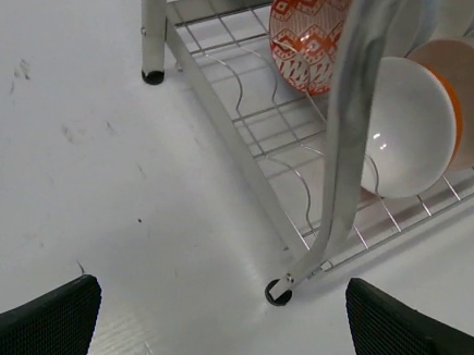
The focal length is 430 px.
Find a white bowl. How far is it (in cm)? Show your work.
Pixel: (410, 147)
Edge pixels: (403, 196), (422, 66)
Apparent size = sqrt((422 - 403)^2 + (196 - 66)^2) = 131 px
True size: about 10.6 cm
Depth = focal length * true size / apparent size = 430 * 10.6 / 131 = 34.8 cm
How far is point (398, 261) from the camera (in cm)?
42.2
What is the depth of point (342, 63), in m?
0.179
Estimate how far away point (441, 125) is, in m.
0.318
